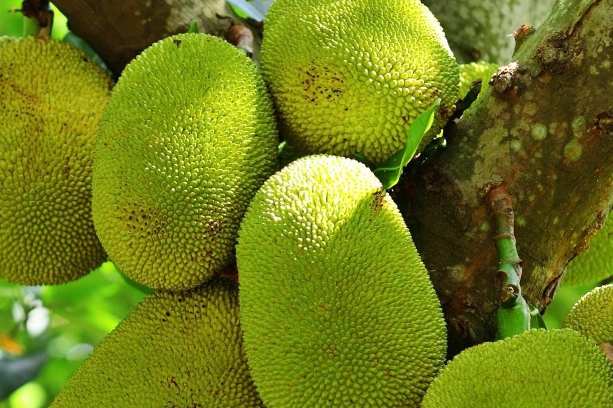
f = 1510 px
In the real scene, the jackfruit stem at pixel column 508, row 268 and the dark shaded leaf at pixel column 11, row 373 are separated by 0.91 m, point to point.
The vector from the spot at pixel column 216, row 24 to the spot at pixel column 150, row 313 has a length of 0.40 m.
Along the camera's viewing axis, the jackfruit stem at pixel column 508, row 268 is 1.61 m out.
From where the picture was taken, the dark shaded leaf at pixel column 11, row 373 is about 2.19 m away.
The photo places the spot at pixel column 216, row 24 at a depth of 1.84 m.
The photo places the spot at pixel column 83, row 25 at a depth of 1.79 m.
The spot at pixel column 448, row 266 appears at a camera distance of 1.66 m.
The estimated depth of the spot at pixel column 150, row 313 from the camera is 1.67 m.
